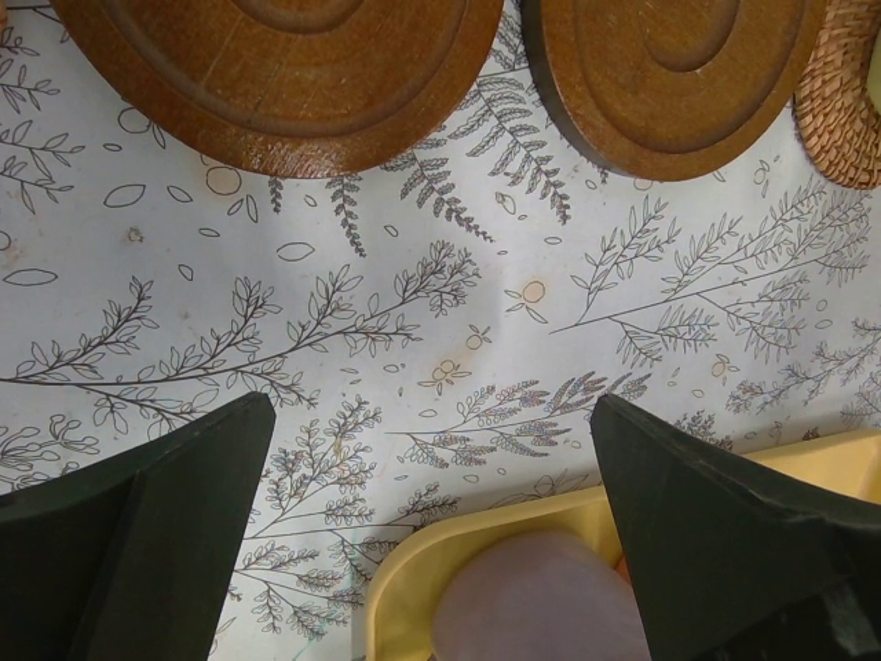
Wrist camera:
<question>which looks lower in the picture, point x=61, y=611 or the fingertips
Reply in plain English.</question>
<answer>In the picture, point x=61, y=611 appears lower than the fingertips.</answer>
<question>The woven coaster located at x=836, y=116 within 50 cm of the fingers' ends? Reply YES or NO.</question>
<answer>YES</answer>
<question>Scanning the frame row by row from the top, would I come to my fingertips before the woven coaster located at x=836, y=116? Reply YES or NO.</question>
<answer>NO.</answer>
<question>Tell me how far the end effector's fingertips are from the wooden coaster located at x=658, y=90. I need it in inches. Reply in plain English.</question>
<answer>Measured from the fingertips, the wooden coaster located at x=658, y=90 is 4.9 in away.</answer>
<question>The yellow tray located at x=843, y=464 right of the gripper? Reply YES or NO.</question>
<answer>YES</answer>
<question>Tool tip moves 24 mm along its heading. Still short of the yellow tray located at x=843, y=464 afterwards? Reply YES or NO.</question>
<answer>YES</answer>
